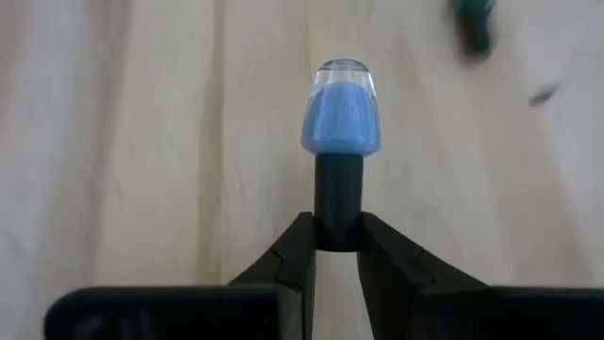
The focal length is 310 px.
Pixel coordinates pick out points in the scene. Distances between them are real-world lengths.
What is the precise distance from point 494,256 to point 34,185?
0.205 meters

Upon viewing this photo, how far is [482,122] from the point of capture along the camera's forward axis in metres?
0.167

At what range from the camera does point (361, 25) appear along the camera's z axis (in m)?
0.172

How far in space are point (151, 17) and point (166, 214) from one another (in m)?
0.101

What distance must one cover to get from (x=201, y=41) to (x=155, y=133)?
5.4cm

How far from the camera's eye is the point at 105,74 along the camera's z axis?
0.458 ft

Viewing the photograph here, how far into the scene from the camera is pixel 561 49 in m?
0.193

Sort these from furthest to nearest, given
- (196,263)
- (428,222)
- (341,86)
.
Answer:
(428,222)
(196,263)
(341,86)

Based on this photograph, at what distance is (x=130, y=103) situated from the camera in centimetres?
13.8

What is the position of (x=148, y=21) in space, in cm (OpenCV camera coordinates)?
(-7.8, -7.5, 15.1)

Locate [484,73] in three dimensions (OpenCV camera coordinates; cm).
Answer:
(10.6, -5.8, 17.7)

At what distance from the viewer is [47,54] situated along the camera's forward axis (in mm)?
138

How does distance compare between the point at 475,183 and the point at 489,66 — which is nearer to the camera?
the point at 475,183

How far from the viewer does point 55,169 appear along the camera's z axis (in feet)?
0.408

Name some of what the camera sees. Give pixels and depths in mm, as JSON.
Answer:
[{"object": "light-blue nail polish bottle", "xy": [341, 108], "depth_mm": 97}]

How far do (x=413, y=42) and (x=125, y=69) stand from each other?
6.02 inches

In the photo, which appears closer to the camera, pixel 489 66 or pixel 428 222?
pixel 428 222

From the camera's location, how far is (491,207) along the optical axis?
0.153m
